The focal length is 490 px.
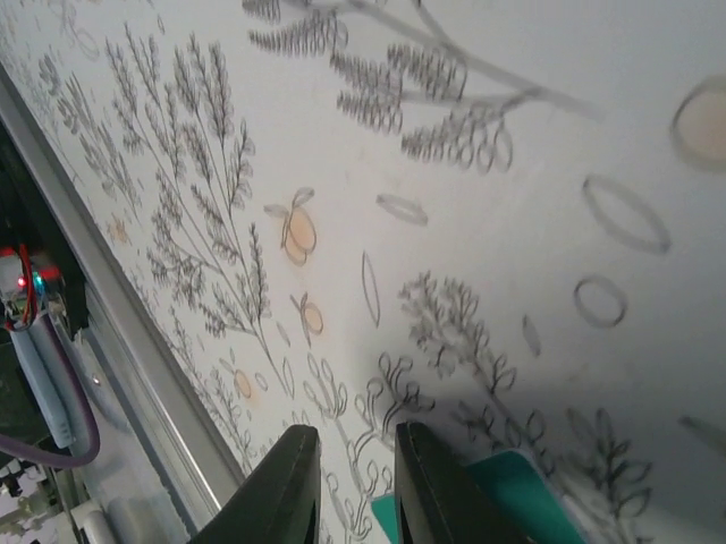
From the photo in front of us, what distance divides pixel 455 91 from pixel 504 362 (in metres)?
0.039

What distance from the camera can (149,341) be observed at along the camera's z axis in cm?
22.0

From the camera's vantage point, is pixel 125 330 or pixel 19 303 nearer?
pixel 125 330

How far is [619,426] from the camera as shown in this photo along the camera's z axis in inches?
2.46

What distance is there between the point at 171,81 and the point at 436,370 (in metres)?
0.100

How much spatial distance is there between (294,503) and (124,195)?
0.499 ft

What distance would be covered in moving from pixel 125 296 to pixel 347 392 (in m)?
0.164

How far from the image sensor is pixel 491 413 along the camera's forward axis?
3.07 inches

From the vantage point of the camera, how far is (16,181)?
0.285 metres

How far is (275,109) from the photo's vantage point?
0.096m

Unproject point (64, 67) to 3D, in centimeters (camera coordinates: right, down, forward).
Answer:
(-11.9, -8.1, 19.1)

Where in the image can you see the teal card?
[497, 499]

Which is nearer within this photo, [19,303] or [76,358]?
[19,303]

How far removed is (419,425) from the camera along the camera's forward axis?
0.091 metres

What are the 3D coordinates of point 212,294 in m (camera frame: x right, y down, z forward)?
(-0.046, 0.007, 0.148)

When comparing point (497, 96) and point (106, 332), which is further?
point (106, 332)

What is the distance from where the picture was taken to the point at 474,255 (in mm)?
71

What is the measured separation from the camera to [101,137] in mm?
183
